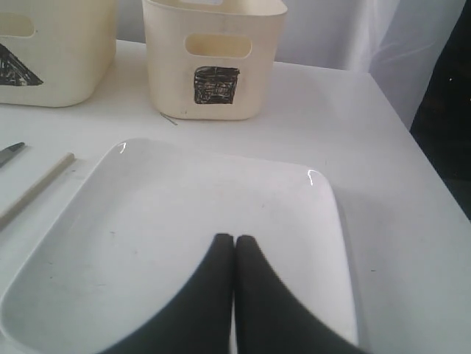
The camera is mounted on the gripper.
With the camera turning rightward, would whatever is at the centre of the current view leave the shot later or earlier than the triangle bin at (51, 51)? later
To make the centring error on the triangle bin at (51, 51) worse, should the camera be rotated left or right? right
